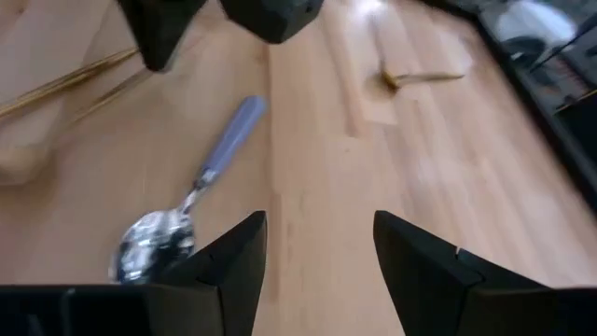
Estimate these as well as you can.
**Question:** If I'm looking through this camera, how far away is the lavender-handled spoon near column 201, row 190 (millimeters)?
**Answer:** Roughly 192 mm

**Question:** What depth would a depth sensor at the camera report for point column 519, row 152 (millimeters)?
**Answer:** Roughly 363 mm

**Question:** i need the depth for point column 82, row 166
In millimeters, please.
**Answer:** Roughly 175 mm

**Question:** is point column 368, row 171 further away than 110 mm from cam
**Answer:** Yes

**Question:** Which has more distance from the camera: point column 255, row 53 or point column 346, row 180?
**Answer:** Point column 255, row 53

**Question:** Figure out whether point column 242, row 89 or point column 465, row 30 is nearer the camera.
**Answer:** Point column 242, row 89

